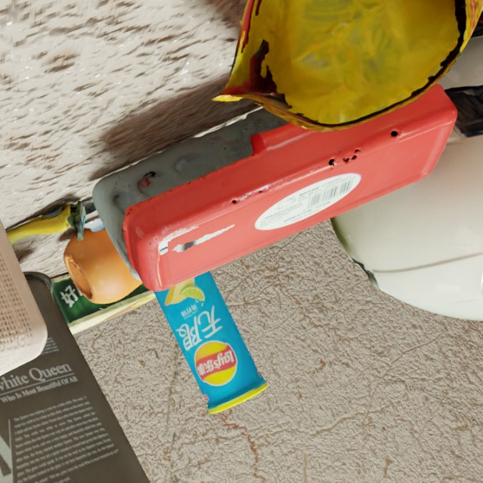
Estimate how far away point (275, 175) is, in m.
0.430
